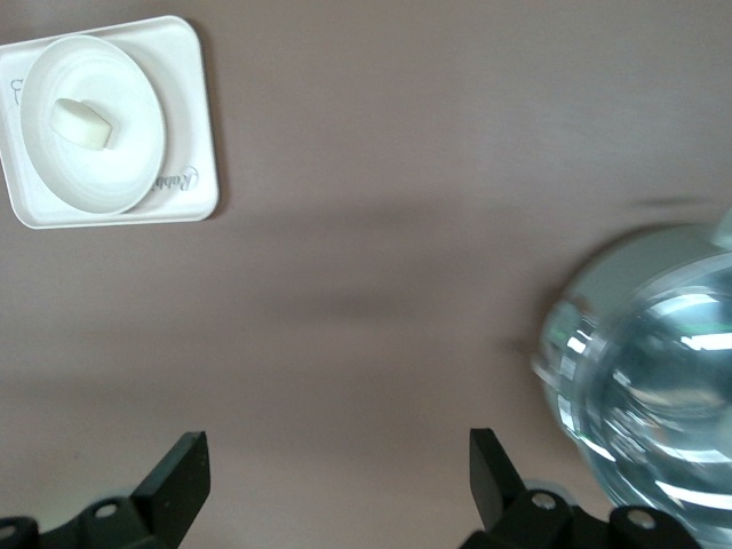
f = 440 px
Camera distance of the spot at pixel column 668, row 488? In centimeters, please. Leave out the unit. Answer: 36.6
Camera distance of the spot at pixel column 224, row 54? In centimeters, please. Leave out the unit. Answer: 47.3
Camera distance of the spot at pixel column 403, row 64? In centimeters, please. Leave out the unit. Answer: 43.3
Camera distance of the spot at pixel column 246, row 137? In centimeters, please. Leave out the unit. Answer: 48.8
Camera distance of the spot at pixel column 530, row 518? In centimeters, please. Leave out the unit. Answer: 9.7
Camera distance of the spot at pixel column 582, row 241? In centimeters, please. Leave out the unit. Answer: 42.8
